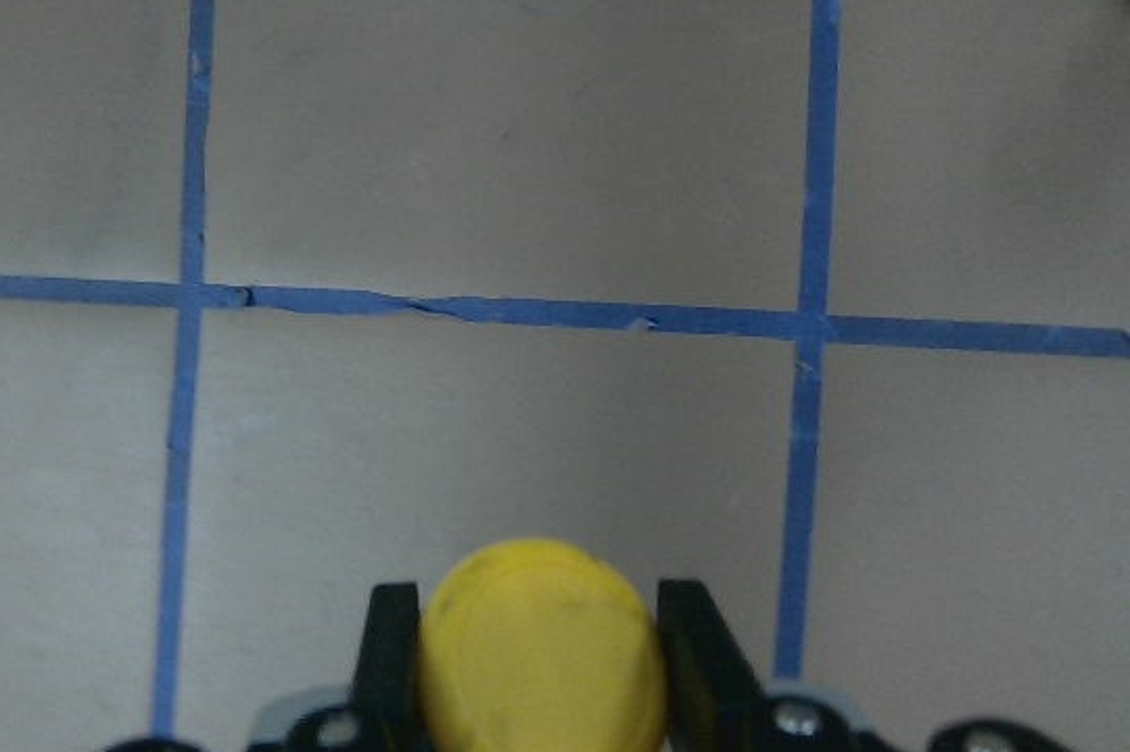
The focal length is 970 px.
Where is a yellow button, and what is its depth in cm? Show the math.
Position in the image: (542, 679)
Edges: (420, 666), (661, 666)
Size in the image = 661 − 420 = 241 px
Actual size ≈ 3.5 cm
Depth = focal length × actual size ÷ size in the image = 970 × 3.5 ÷ 241 = 14.1 cm
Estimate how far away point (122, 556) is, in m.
0.40
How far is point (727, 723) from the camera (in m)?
0.12
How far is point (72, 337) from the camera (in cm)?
39.9
